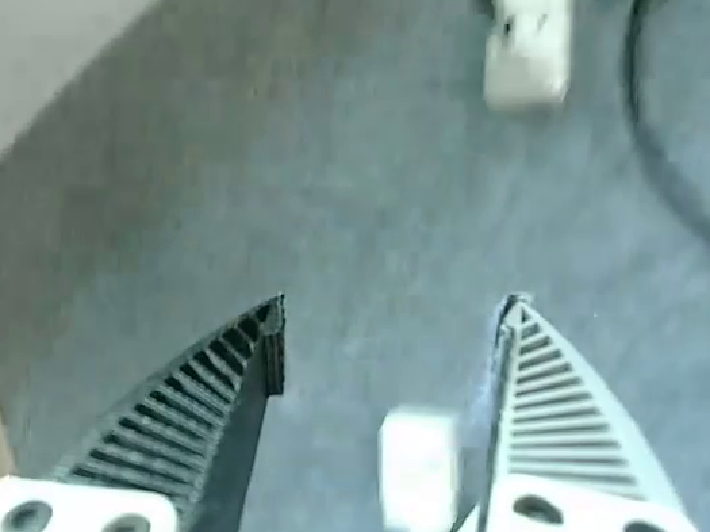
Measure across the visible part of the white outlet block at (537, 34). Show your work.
Real size ~ 3.0 cm
Edge pixels: (491, 33), (571, 36)
Size in pixels = sqrt((571 - 491)**2 + (36 - 33)**2) = 80 px
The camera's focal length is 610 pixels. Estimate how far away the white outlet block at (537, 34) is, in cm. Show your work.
Distance = focal length * real size / size in pixels = 610 * 3.0 / 80 = 22.9 cm
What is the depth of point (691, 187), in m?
0.23
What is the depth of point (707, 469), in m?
0.23
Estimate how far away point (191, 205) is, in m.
0.33
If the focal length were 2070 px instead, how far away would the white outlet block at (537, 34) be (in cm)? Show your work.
Distance = focal length * real size / size in pixels = 2070 * 3.0 / 80 = 77.6 cm
